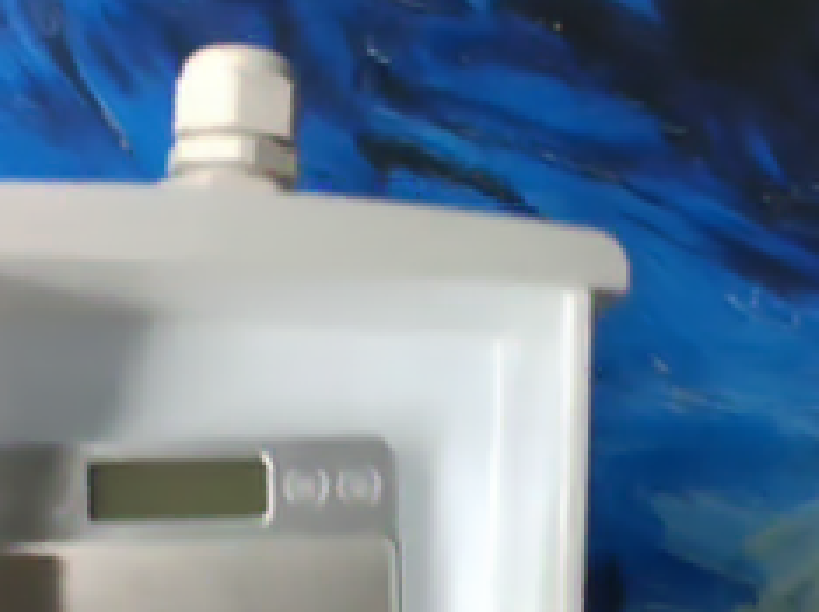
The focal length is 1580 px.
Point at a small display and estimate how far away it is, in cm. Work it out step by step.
Location: (162, 487)
Edge pixels: (89, 489), (267, 489)
Span in pixels = 267 - 89 = 178 px
Actual span ≈ 4.2 cm
Distance = focal length × actual span / span in pixels = 1580 × 4.2 / 178 = 37.3 cm
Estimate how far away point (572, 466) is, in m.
0.302
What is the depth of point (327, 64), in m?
0.498
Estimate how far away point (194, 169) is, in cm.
32.7
